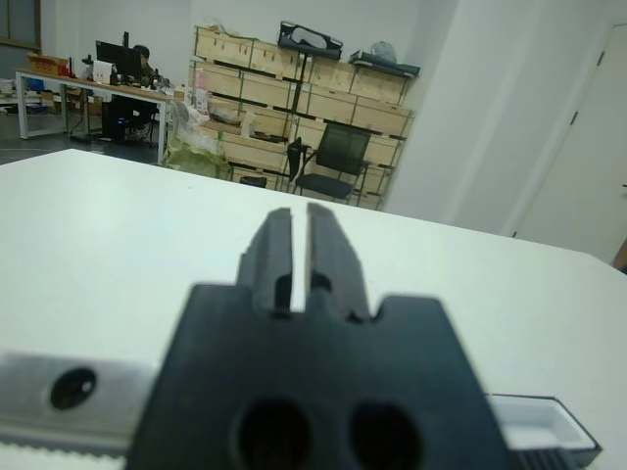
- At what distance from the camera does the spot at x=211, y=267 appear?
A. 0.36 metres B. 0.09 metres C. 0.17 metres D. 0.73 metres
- A. 0.36 metres
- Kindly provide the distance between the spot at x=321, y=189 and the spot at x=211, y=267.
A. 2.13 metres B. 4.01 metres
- A. 2.13 metres
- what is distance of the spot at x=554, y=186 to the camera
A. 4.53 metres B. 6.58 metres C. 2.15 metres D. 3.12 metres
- C. 2.15 metres
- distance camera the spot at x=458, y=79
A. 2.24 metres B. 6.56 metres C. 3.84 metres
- A. 2.24 metres
